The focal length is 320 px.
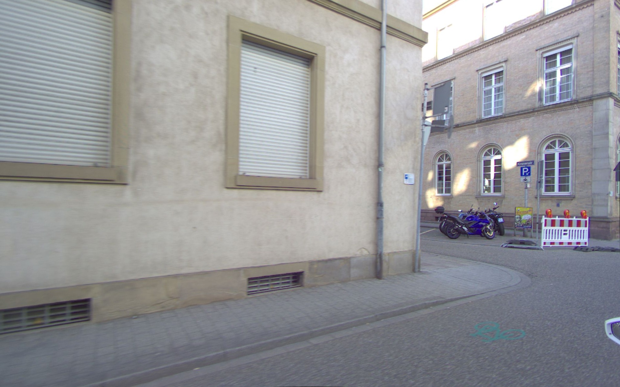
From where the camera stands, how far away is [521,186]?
13.8 m

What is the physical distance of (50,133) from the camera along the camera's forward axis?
11.9ft

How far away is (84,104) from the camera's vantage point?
381cm

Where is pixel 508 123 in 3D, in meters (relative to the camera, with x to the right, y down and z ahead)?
(10.31, -3.67, 16.68)

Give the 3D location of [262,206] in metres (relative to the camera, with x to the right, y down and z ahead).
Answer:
(-0.77, 0.16, 4.91)

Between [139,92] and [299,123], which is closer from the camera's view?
[139,92]

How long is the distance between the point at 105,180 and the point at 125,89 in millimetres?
1098

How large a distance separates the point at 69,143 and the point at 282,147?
9.19 ft

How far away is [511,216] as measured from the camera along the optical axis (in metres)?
14.0

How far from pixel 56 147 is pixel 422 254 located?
805cm

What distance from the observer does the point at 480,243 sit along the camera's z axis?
11163 mm

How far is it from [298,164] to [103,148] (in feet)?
9.16

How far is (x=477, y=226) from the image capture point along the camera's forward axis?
13177mm

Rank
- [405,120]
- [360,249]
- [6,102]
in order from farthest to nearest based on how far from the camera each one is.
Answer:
[405,120], [360,249], [6,102]

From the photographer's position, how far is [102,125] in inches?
154

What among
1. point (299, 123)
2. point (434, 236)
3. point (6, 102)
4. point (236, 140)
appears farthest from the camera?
point (434, 236)

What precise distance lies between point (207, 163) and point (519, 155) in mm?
16952

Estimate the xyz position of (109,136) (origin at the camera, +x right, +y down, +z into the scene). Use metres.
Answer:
(-2.42, -0.68, 3.79)

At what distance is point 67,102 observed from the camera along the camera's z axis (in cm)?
372

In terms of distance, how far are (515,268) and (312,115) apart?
581 cm

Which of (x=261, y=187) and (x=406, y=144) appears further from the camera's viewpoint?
(x=406, y=144)

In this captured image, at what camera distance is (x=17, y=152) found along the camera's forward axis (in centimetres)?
349

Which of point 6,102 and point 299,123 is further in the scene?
point 299,123
